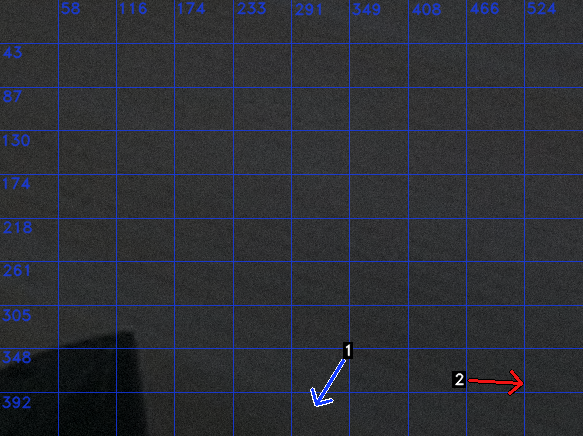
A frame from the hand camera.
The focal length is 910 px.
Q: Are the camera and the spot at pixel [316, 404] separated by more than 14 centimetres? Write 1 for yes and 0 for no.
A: 0
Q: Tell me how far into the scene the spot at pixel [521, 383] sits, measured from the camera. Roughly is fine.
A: ~10 centimetres.
